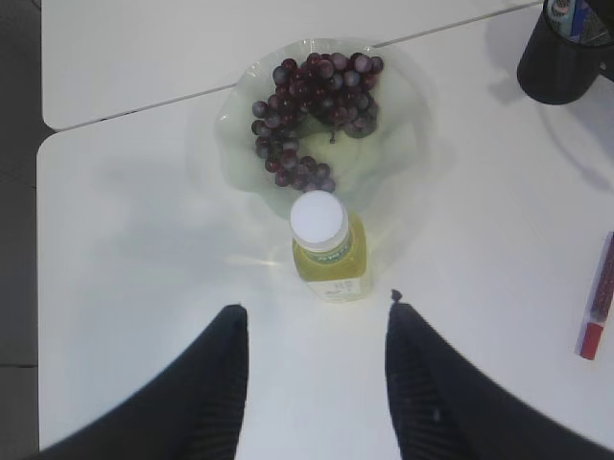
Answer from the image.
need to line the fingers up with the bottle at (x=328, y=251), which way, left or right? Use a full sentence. For alignment with the bottle at (x=328, y=251), the direction of travel is right.
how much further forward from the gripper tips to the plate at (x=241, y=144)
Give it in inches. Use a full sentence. Looking down the gripper's axis, the fingertips are behind the plate at (x=241, y=144) by 17.1 inches.
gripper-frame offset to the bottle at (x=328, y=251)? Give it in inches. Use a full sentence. Measured from the fingertips in the gripper's frame, the bottle at (x=328, y=251) lies 0.4 inches to the right, 2.9 inches down and 8.0 inches forward.
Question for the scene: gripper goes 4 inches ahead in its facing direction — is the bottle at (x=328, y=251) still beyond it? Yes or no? Yes
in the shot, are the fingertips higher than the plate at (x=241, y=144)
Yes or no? No.
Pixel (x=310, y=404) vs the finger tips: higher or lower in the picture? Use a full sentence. In the picture, pixel (x=310, y=404) appears lower than the finger tips.
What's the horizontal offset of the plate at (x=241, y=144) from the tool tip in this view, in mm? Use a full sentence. Compared with the fingertips, the plate at (x=241, y=144) sits off to the side by 82 millimeters to the left.
